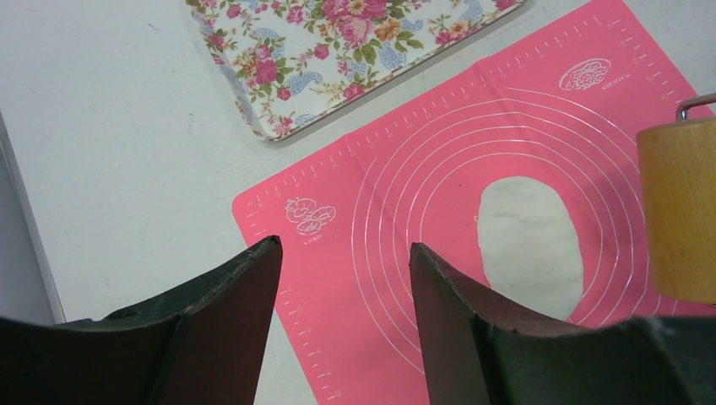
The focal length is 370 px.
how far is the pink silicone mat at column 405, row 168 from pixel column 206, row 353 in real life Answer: Approximately 26.7cm.
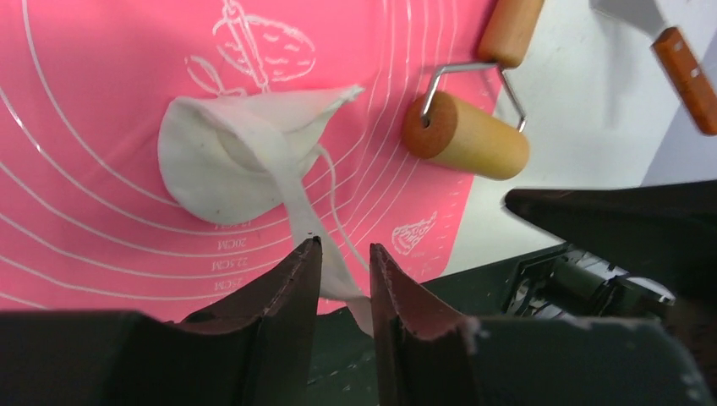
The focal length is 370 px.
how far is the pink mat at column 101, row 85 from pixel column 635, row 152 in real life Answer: Approximately 64.3cm.
